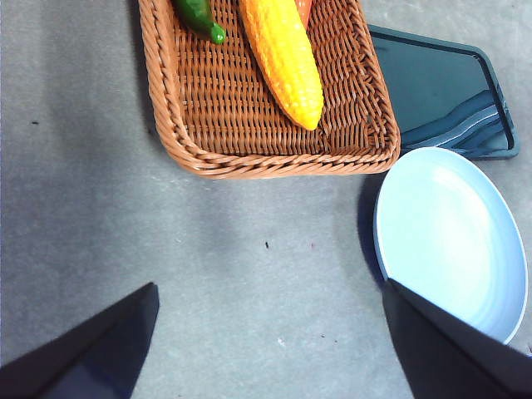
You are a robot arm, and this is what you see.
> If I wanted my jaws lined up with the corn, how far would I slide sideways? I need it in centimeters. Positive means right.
0.8
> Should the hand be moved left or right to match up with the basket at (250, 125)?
left
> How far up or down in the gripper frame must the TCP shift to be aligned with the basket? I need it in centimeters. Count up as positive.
1.8
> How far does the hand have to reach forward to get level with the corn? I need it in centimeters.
22.3
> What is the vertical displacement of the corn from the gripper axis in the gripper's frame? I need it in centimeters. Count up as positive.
7.4
